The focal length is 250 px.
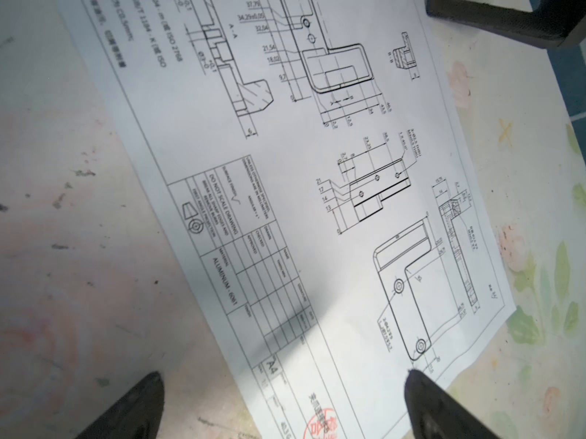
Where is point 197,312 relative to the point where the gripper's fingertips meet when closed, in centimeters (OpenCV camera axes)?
(-3.5, -2.1, 0.8)

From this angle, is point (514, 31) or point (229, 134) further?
point (514, 31)

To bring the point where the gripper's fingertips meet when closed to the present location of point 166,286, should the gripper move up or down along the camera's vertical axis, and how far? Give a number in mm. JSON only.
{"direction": "up", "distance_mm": 32}

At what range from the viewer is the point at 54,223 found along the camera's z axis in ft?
0.264

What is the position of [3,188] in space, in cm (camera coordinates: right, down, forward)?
(-9.3, -0.9, 7.6)

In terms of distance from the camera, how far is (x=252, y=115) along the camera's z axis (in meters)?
0.116

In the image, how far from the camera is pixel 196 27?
108 millimetres

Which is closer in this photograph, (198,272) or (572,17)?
(198,272)

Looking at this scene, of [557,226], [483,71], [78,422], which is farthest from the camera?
[557,226]

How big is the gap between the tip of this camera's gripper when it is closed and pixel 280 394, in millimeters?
28

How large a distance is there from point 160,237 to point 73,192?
0.102 feet

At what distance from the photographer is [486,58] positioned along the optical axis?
21.0cm

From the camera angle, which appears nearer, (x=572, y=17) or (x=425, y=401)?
(x=425, y=401)

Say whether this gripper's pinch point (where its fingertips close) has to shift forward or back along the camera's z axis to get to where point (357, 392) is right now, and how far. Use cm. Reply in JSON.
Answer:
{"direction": "forward", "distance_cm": 4.0}

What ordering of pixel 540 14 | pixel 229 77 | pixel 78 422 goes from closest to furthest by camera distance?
pixel 78 422, pixel 229 77, pixel 540 14

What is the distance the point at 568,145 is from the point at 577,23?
0.197m

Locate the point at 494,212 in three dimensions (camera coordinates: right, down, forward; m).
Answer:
(0.159, -0.004, 0.201)

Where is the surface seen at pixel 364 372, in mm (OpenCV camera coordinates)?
(40, 80, 133)

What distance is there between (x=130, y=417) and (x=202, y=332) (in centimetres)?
3.6

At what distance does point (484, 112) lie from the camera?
0.204 metres

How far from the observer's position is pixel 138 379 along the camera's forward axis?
0.282 feet

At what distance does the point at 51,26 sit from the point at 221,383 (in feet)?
0.454

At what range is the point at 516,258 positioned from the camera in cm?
21.2

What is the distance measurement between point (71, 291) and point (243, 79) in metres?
0.104

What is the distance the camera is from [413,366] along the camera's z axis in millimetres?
150

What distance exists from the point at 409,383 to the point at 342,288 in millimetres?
50

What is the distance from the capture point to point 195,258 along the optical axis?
0.326 feet
